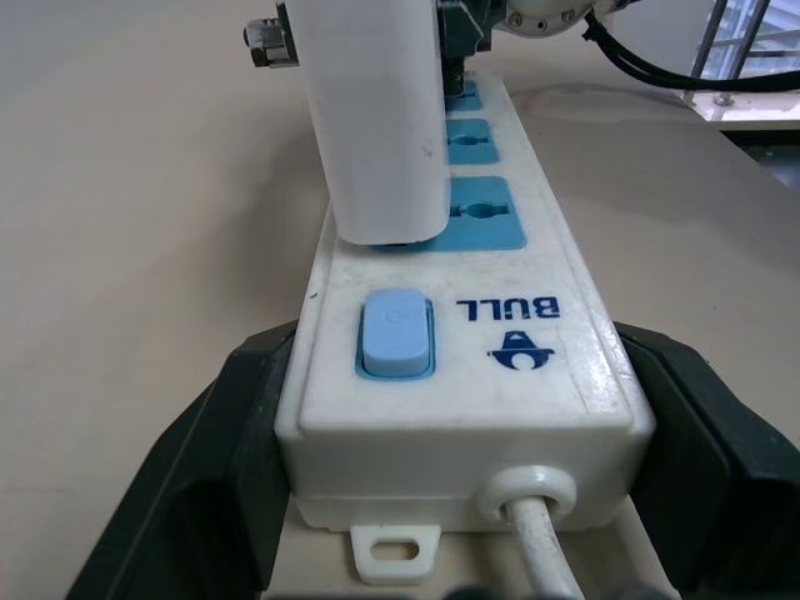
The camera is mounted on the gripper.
- How wide must the gripper open to fit around the switch? Round it. Answer in a sentence.
- My estimate is 0.01 m.
- what is distance of the switch to the camera
Round it. Tell me briefly.
- Approximately 0.08 m.
